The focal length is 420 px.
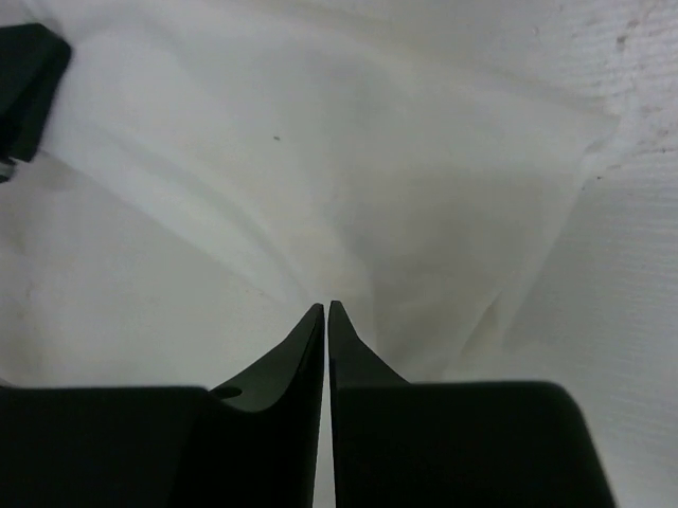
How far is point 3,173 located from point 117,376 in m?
0.17

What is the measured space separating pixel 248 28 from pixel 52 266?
10.73 inches

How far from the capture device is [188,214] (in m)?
0.24

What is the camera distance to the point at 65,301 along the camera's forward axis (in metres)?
0.34

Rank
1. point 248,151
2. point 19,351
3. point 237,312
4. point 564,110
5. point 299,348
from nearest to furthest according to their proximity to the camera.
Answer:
point 299,348, point 564,110, point 248,151, point 237,312, point 19,351

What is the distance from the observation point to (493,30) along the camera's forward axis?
139 mm

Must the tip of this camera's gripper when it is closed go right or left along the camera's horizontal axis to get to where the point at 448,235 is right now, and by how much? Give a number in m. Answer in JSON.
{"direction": "right", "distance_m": 0.047}

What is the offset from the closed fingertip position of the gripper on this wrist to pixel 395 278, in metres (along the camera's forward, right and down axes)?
(0.031, 0.029, -0.010)

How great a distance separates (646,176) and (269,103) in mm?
150

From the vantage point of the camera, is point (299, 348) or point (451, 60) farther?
point (451, 60)

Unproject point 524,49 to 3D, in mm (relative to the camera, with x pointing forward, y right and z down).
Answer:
(136, 61, -69)

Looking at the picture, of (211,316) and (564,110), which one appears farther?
(211,316)

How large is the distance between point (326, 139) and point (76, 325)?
0.29 meters

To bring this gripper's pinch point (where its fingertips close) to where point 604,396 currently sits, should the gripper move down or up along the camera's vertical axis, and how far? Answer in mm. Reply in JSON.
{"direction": "down", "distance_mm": 31}

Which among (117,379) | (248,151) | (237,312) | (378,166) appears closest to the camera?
(378,166)

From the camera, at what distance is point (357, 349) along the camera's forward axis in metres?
0.10

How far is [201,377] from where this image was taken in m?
0.27

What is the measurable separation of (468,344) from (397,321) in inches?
1.25

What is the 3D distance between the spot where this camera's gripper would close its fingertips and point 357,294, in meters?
0.04

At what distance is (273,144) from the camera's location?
196 mm

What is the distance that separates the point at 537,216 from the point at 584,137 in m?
0.03

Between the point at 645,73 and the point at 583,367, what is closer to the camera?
the point at 645,73

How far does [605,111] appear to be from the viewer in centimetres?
12.9

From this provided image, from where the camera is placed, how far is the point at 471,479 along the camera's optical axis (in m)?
0.03

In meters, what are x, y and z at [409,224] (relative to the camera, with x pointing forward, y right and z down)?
(0.171, 0.028, -0.013)

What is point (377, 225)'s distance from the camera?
179 millimetres

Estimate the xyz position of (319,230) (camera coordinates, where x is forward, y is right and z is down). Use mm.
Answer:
(195, -10, -13)
